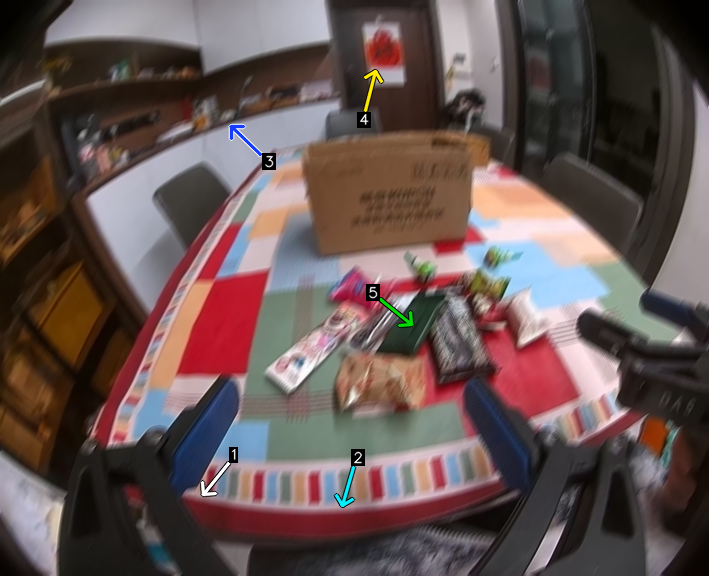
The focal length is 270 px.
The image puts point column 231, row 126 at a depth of 1680 millimetres.
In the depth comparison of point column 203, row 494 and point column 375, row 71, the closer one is point column 203, row 494.
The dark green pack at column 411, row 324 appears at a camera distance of 264 millimetres.
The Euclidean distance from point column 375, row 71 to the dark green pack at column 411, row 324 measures 2621 millimetres.
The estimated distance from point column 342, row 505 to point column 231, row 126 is 2359 millimetres.
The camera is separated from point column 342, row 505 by 165 millimetres.
